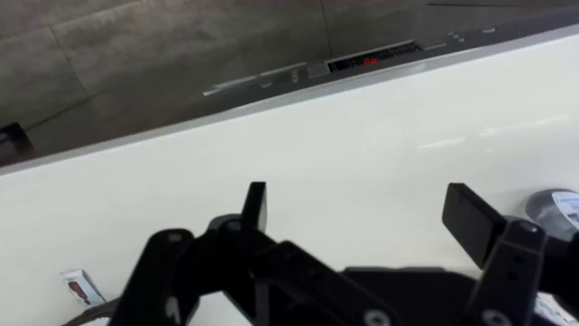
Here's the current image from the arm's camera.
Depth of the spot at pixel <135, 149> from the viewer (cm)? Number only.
40
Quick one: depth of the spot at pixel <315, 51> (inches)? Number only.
40
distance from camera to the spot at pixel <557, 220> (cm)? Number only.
40
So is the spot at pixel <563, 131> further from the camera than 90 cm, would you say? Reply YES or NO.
NO
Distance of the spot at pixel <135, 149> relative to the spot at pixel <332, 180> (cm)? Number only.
24
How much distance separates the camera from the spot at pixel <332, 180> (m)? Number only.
0.42
